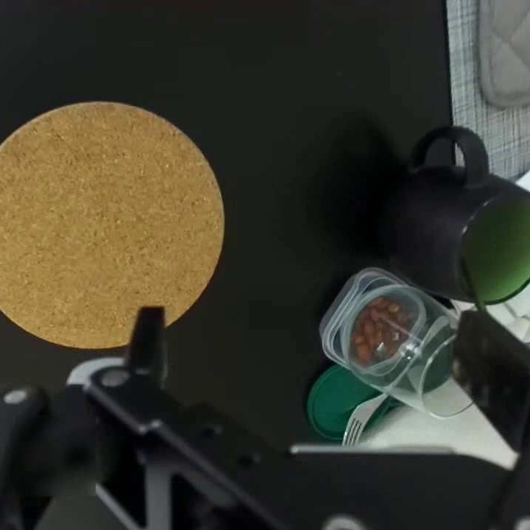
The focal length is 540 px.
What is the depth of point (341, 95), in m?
0.434
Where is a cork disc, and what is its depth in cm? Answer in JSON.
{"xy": [99, 212], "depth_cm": 38.8}
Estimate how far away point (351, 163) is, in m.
0.456
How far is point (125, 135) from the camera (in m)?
0.378
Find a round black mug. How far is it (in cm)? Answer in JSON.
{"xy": [464, 229], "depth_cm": 37.7}
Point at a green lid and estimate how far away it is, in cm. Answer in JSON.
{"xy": [340, 392], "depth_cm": 52.6}
